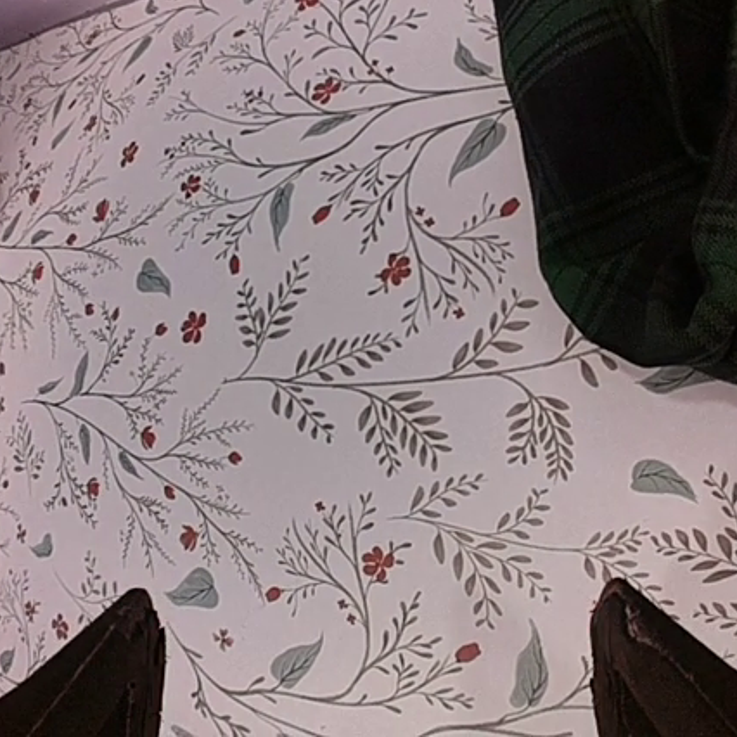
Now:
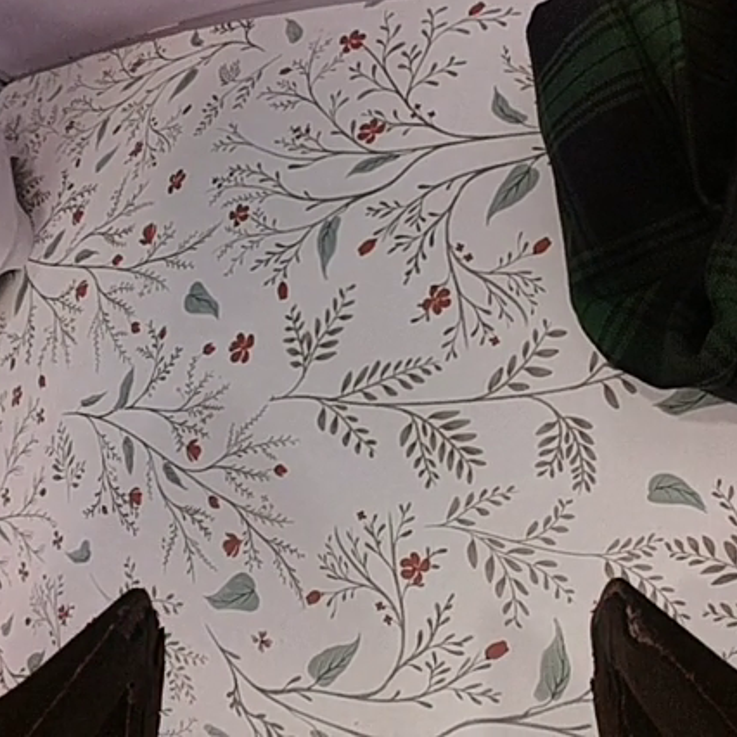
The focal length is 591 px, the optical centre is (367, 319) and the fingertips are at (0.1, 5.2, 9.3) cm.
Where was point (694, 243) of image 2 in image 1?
[679, 199]
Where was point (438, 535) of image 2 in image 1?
[402, 528]
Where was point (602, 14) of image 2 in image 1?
out of view
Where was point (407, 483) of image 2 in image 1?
[367, 471]
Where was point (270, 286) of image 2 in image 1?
[222, 260]
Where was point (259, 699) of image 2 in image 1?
[224, 700]
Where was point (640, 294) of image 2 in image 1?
[619, 259]
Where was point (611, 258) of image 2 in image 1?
[585, 219]
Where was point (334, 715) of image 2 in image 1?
[300, 718]
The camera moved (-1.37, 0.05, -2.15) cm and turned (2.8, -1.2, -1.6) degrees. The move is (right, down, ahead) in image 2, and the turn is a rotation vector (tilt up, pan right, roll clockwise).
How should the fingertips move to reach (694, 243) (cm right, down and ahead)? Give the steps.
In image 1: (679, 199)
Lens distortion: too large to triangulate
Depth by eye ≈ 16.9 cm
Right of the camera ≈ 10.5 cm
Down from the camera ≈ -2.5 cm
Offset = (right, down, depth) − fingertips = (10.5, -2.5, 16.9) − (0.1, 5.2, 9.3) = (10.4, -7.7, 7.6) cm
Is that point where the fingertips would close? no
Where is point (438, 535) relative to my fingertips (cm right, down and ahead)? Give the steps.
In image 1: (402, 528)
Lens distortion: too large to triangulate
Depth by eye ≈ 22.4 cm
Right of the camera ≈ 2.8 cm
Down from the camera ≈ 8.6 cm
Offset = (right, down, depth) − fingertips = (2.8, 8.6, 22.4) − (0.1, 5.2, 9.3) = (2.7, 3.4, 13.1) cm
Is that point where the fingertips would close? no
